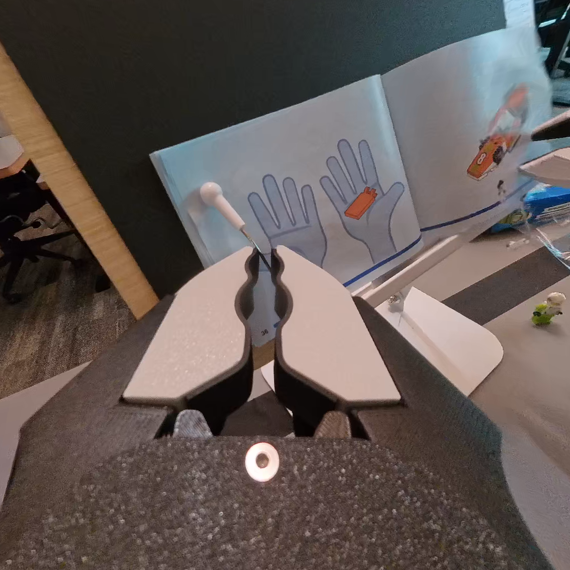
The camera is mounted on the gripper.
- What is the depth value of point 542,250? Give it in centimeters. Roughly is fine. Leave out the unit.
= 40
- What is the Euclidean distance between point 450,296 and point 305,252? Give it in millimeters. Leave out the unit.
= 302
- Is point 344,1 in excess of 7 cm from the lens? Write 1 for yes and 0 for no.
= 1
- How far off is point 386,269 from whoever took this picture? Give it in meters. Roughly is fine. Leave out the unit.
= 0.17
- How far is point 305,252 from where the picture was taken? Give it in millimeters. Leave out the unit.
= 144
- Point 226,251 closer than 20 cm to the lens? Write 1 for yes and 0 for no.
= 1
